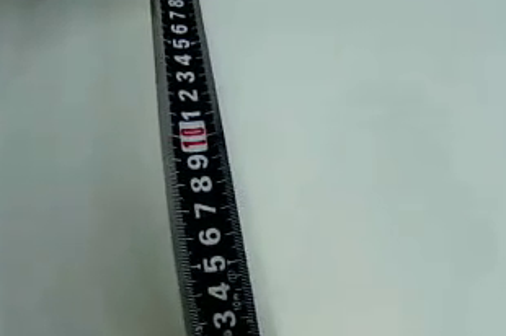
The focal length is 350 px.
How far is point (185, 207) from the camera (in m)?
0.12
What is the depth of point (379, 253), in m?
0.14
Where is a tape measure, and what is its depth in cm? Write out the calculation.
Pixel: (203, 206)
Endpoints: (167, 183), (228, 172)
Apparent size = sqrt((228 - 167)^2 + (183 - 172)^2) = 62 px
Real size ≈ 2.2 cm
Distance = focal length * real size / apparent size = 350 * 2.2 / 62 = 12.4 cm
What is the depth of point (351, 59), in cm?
15.2
